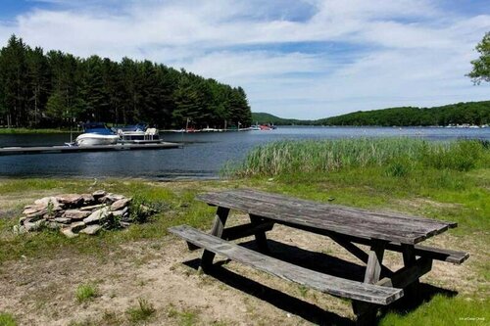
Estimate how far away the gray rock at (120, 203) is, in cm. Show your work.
Edge pixels: (109, 207), (131, 200)
Actual size ≈ 40.6 cm
Size in the image = √((131 - 109)² + (207 - 200)²) = 23 px
Focal length ≈ 430 px
Distance = focal length · actual size / size in the image = 430 · 40.6 / 23 = 759.0 cm
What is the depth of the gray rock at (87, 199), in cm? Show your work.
Edge pixels: (81, 195), (94, 201)
Actual size ≈ 25.9 cm
Size in the image = √((94 - 81)² + (201 - 195)²) = 14 px
Distance = focal length · actual size / size in the image = 430 · 25.9 / 14 = 795.5 cm
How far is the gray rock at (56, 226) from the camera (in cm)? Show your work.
Edge pixels: (46, 223), (63, 226)
Actual size ≈ 28.9 cm
Size in the image = √((63 - 46)² + (226 - 223)²) = 17 px
Distance = focal length · actual size / size in the image = 430 · 28.9 / 17 = 731.0 cm
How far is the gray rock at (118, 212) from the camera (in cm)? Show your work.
Edge pixels: (112, 213), (128, 208)
Actual size ≈ 29.4 cm
Size in the image = √((128 - 112)² + (213 - 208)²) = 17 px
Distance = focal length · actual size / size in the image = 430 · 29.4 / 17 = 743.6 cm
